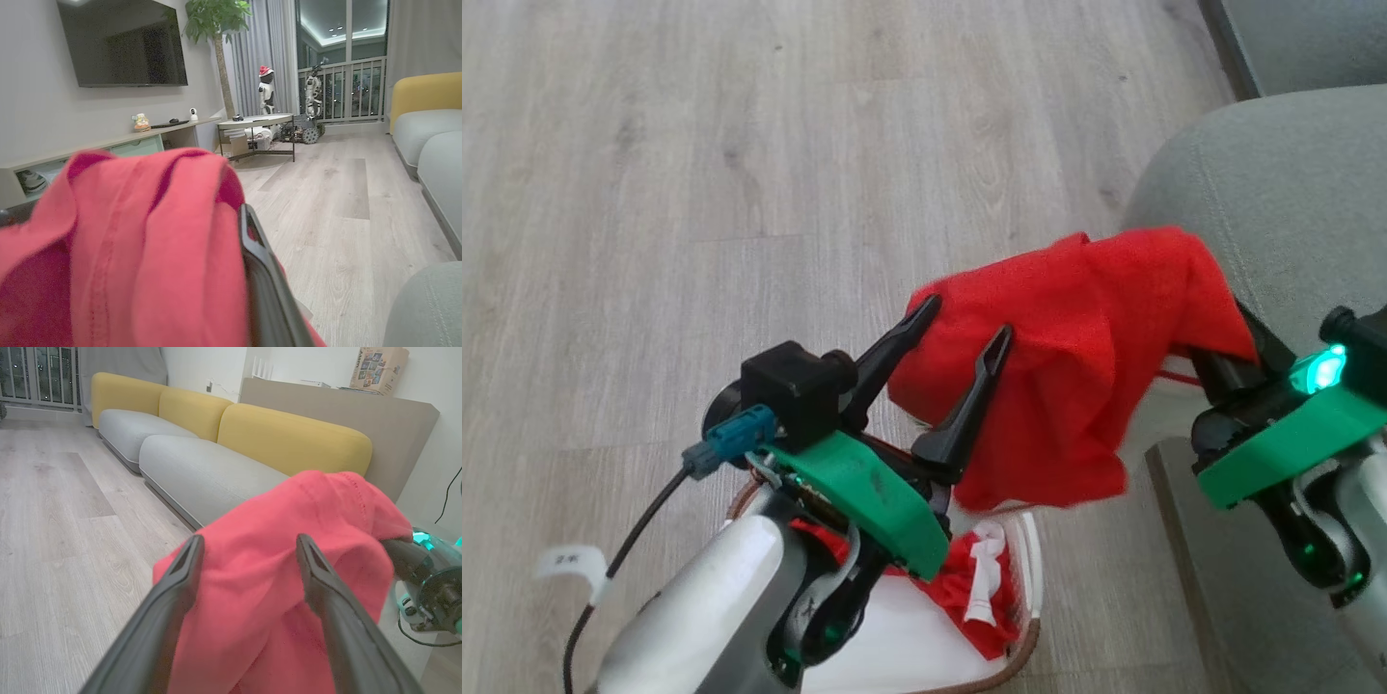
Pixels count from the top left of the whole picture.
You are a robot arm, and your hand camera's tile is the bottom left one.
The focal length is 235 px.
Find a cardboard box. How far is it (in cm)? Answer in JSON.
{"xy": [379, 369], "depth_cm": 136.2}
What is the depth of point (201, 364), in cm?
245.7
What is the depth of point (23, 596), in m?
0.68
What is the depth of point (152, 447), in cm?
146.0
